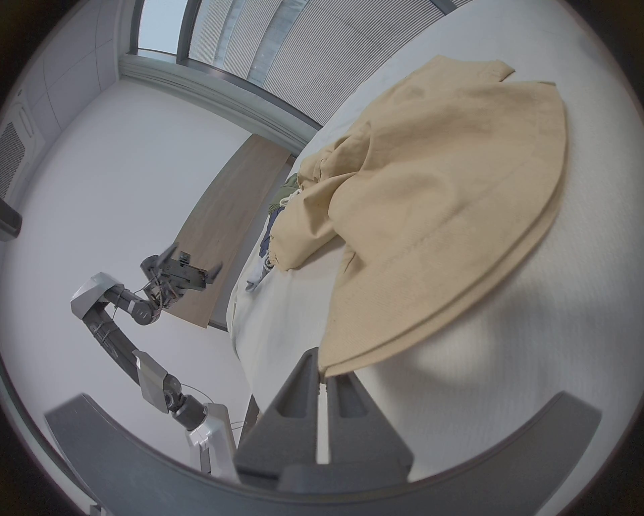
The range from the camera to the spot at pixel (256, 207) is 1136mm.
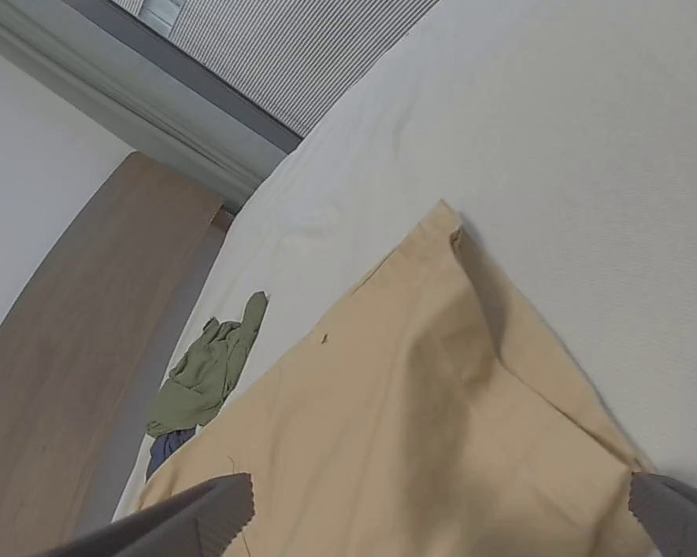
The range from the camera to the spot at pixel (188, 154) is 1464mm.
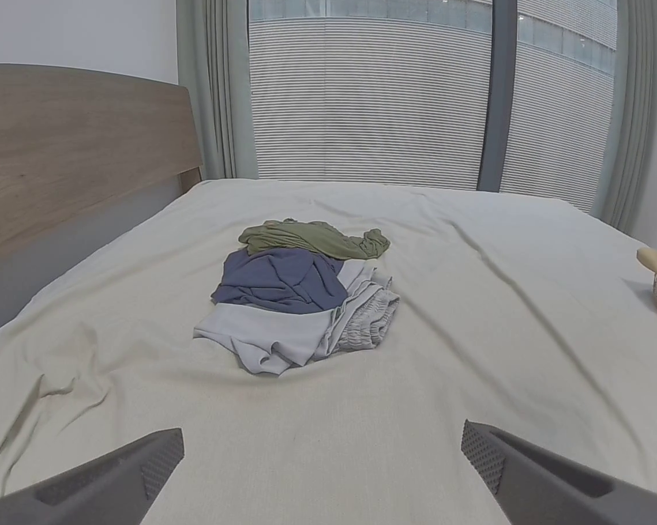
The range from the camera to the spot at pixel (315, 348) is 360mm.
